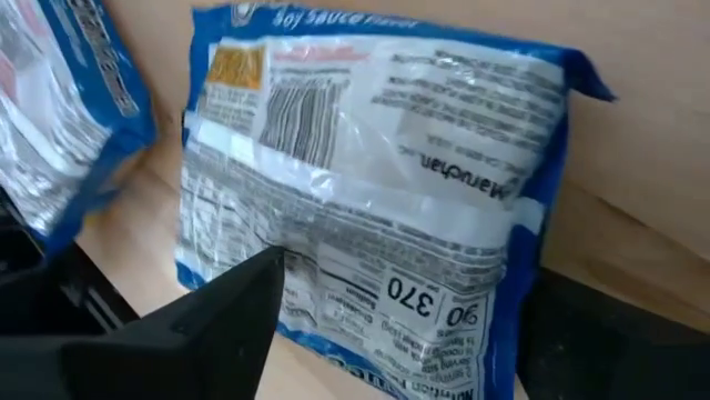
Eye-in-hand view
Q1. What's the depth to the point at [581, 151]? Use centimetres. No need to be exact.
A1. 9 centimetres.

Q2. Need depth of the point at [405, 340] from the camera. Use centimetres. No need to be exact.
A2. I'd estimate 8 centimetres.

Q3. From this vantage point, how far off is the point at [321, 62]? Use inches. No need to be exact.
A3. Maybe 4 inches.

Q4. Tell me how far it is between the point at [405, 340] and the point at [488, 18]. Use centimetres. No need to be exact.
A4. That's roughly 9 centimetres.

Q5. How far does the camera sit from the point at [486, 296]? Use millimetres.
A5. The point at [486, 296] sits about 75 millimetres away.

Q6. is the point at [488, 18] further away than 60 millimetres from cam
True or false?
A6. True.

